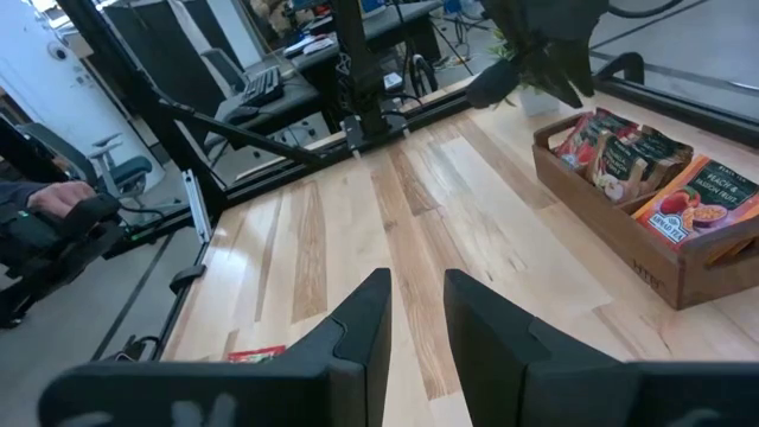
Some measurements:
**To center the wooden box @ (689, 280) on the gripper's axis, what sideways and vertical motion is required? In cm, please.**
Go 21.6 centimetres to the right and 8.8 centimetres down.

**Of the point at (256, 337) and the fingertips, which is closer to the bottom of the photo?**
The point at (256, 337) is nearer the bottom of the photo than the fingertips.

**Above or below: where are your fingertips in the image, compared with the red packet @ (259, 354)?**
In the image, the fingertips are above the red packet @ (259, 354).

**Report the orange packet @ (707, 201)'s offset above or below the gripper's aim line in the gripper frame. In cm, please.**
The gripper should go 3.5 centimetres down.

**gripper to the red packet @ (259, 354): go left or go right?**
I'd say left.

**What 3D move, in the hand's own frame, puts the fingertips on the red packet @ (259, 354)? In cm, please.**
The TCP reaches the red packet @ (259, 354) after a tool-frame translation of 14.6 centimetres to the left, 23.5 centimetres down and 24.7 centimetres forward.

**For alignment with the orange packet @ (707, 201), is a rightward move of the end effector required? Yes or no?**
Yes.

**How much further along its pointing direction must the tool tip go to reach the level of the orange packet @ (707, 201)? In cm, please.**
18.0 centimetres or so.

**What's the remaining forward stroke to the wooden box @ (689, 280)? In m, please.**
Around 0.152 metres to go.

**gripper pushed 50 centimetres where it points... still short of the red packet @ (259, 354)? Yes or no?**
No.

